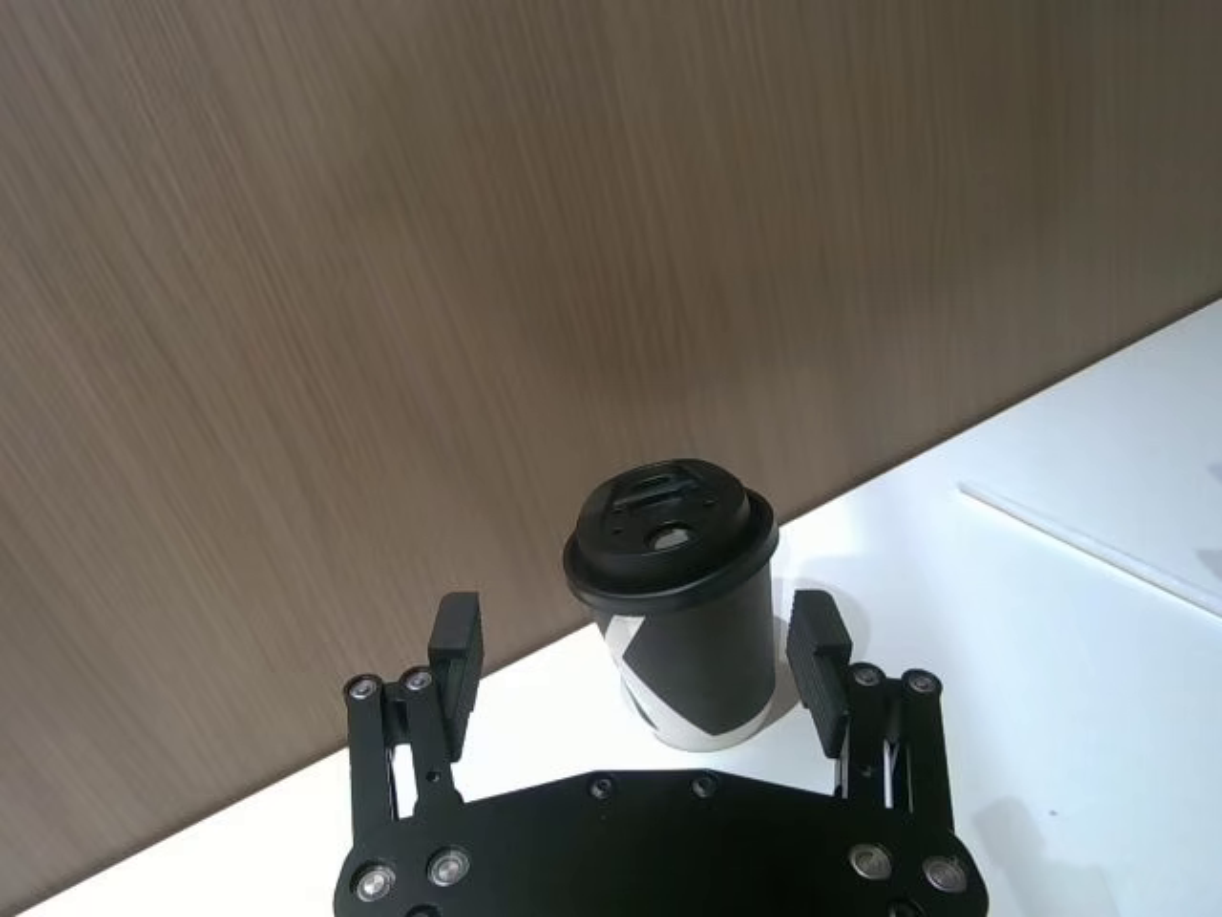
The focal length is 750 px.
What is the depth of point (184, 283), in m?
0.30
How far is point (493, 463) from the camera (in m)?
0.38
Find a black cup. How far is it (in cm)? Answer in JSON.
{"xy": [669, 553], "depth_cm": 28.1}
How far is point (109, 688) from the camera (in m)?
0.34
